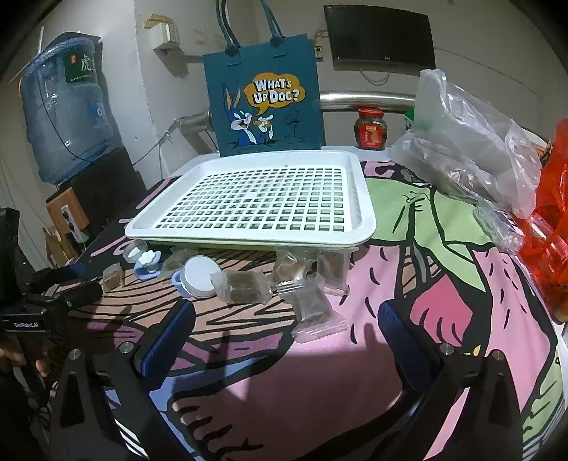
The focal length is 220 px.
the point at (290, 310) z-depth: 6.7 inches
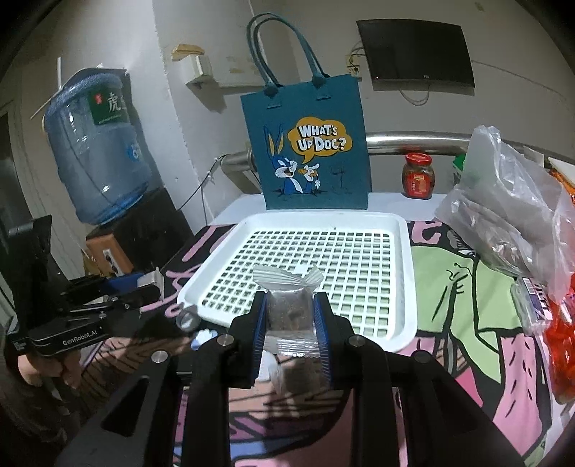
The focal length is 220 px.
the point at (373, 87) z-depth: 44.9 inches
